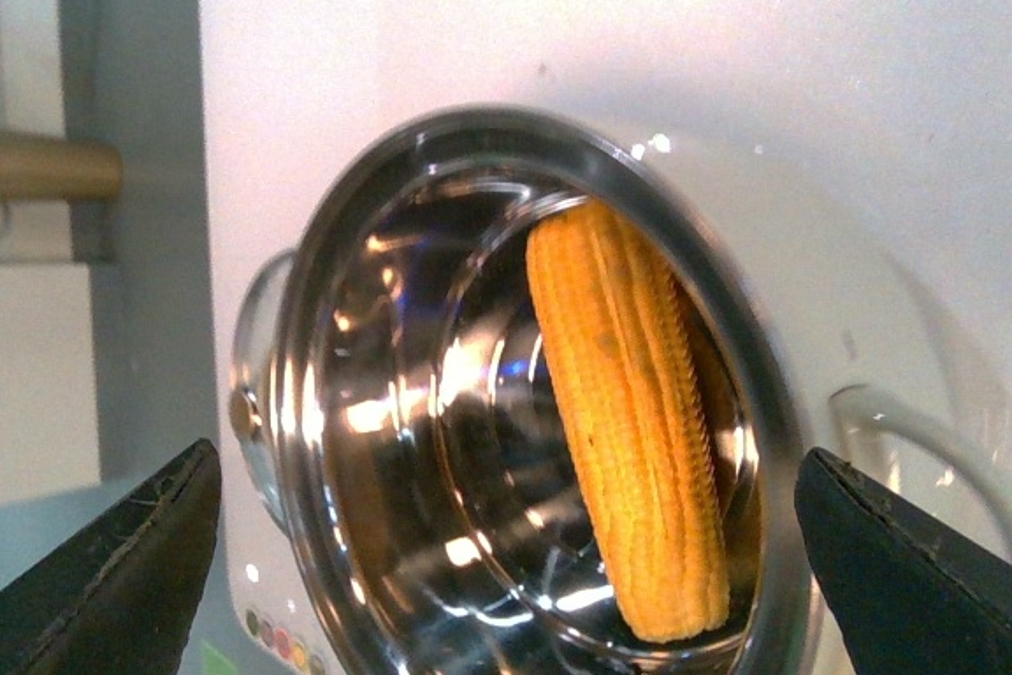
1. Planning a pinch grasp on the corn at pixel <603, 290>: how wide is it?
a: 1.3 centimetres
b: 2.6 centimetres
c: 0.7 centimetres
d: 5.0 centimetres
d
2. I need the length of the corn at pixel <603, 290>.
a: 16.2 centimetres
b: 10.9 centimetres
c: 24.1 centimetres
d: 7.4 centimetres
a
3. From the camera, how far is the corn at pixel <603, 290>?
a: 11.7 centimetres
b: 24.8 centimetres
c: 110.8 centimetres
d: 52.4 centimetres
b
